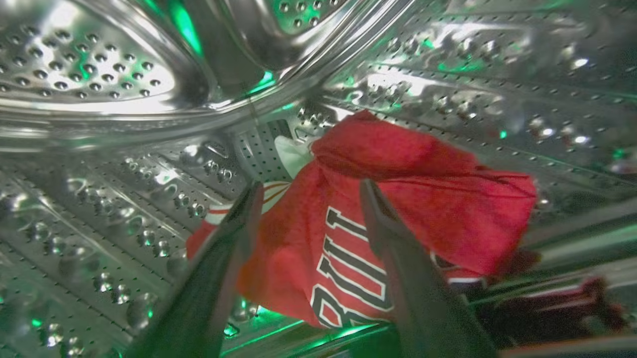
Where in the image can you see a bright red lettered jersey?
[438,208]

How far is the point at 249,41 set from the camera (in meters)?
0.262

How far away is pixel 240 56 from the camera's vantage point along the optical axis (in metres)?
0.268
